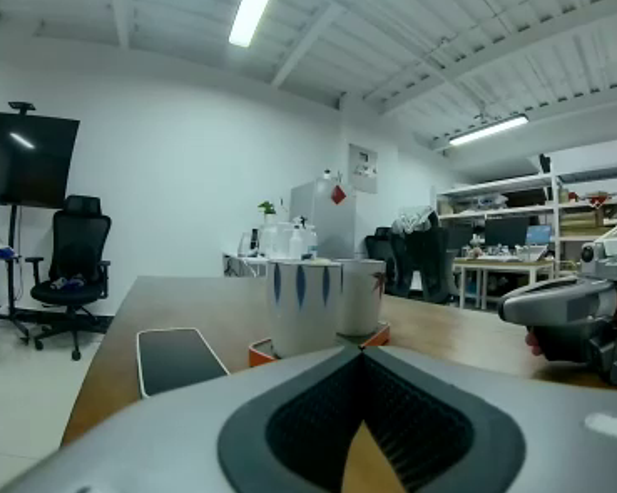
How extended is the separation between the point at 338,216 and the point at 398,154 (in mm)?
1916

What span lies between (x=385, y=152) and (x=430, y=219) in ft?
6.127

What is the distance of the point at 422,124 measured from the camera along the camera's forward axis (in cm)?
355.1

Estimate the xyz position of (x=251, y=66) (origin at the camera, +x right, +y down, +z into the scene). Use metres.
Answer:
(-0.741, -2.093, 2.580)

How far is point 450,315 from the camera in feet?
1.462

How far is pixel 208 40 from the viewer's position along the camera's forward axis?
215.2 centimetres

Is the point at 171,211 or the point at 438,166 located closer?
the point at 171,211

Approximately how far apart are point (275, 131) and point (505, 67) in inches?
108.30

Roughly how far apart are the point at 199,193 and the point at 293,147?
1164 millimetres

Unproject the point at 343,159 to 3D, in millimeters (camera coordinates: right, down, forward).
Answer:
(418, -1082, 3000)

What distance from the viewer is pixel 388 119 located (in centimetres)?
334.8

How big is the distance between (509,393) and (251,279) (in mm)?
888

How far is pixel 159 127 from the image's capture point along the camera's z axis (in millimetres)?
2222

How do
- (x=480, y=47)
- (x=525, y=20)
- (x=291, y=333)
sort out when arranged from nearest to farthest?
(x=291, y=333) → (x=525, y=20) → (x=480, y=47)

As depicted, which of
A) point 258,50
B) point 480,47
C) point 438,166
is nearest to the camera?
point 480,47

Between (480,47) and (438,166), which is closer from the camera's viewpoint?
(480,47)

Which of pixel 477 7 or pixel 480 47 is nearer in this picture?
pixel 477 7

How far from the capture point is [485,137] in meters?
3.537

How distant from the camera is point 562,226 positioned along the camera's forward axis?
2071mm

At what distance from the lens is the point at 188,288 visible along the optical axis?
2.202ft

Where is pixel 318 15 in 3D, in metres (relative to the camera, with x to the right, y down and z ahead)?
(0.005, -1.978, 1.693)

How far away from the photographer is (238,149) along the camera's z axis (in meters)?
2.571

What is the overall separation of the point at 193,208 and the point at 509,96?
13.148ft
